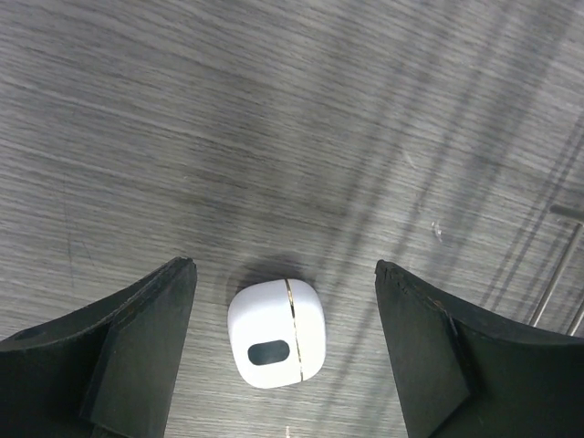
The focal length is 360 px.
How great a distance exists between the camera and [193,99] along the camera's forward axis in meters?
0.148

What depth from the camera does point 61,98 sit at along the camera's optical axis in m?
0.139

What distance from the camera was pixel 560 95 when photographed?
0.175 meters

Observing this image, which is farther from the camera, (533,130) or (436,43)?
(533,130)

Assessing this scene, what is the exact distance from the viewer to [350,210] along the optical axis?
176 millimetres

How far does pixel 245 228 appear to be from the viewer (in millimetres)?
169

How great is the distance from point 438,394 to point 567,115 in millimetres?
169

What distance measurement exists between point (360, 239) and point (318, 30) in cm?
9.8

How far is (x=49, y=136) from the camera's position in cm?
14.3

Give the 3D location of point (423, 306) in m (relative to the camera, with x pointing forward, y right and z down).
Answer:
(0.093, 0.034, 0.022)

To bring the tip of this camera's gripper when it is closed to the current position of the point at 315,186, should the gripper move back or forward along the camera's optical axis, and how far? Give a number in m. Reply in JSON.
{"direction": "forward", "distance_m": 0.020}

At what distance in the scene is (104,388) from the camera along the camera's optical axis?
0.074 meters

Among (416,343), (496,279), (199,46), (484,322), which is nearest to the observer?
(484,322)

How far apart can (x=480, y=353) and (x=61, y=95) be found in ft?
0.535

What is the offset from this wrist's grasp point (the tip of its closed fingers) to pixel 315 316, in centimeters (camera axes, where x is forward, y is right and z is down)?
(1.8, 1.4, 2.6)

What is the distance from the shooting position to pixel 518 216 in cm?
19.4

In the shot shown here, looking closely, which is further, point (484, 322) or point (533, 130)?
point (533, 130)

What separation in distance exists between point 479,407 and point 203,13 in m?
0.154

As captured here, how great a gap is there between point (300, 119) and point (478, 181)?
0.098m

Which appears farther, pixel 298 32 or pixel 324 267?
pixel 324 267

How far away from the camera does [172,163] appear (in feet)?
0.507

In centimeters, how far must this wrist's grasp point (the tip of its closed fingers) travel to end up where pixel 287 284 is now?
2.2

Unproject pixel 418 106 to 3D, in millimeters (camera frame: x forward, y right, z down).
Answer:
(166, 58, -53)

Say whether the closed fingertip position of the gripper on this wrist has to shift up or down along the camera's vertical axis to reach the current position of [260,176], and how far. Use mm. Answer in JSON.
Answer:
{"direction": "up", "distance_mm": 38}

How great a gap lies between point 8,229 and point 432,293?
0.554 ft

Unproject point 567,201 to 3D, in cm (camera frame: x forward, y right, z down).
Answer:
(19.6, 15.2, -1.1)

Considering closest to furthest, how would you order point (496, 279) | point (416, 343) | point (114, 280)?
point (416, 343)
point (114, 280)
point (496, 279)
